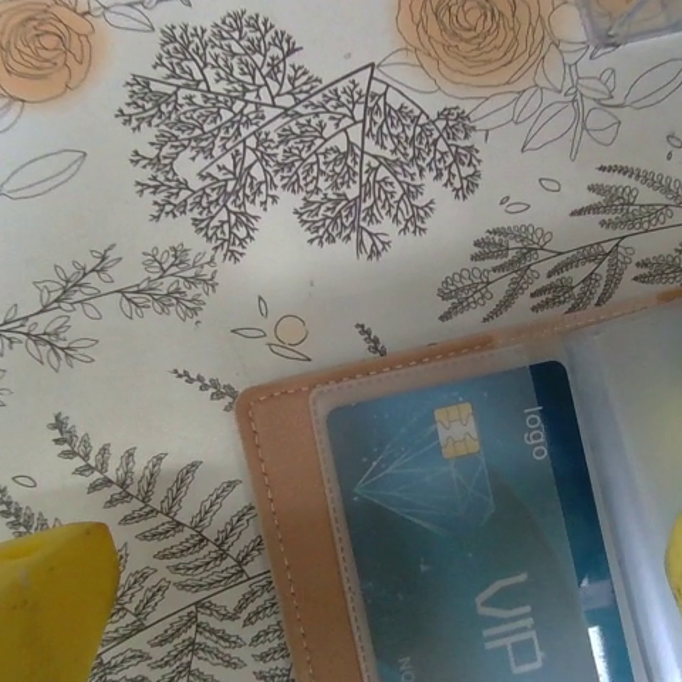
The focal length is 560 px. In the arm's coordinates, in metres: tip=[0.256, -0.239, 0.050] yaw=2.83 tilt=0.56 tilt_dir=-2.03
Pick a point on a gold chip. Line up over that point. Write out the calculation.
Gold chip: at (455, 431)
Where the gripper would land: (377, 510)
Gap right in the picture ≈ 0.019 m
Gap up in the picture ≈ 0.018 m
Picture right, in the arm's axes = (cos(yaw), sin(yaw)) = (cos(2.83), sin(2.83)) = (-0.952, 0.307)
Picture up, in the arm's axes = (-sin(yaw), cos(yaw)) = (-0.307, -0.952)
Move = gap right * picture right + gap up * picture up = 0.019 * (-0.952, 0.307) + 0.018 * (-0.307, -0.952) = (-0.024, -0.011) m
Target = tip + move = (0.256, -0.239) + (-0.024, -0.011) = (0.232, -0.250) m
Length of the move = sqrt((-0.024)^2 + (-0.011)^2) = 0.026 m
Lined up to begin with (within 0.02 m)? 0.026 >= 0.02, so no
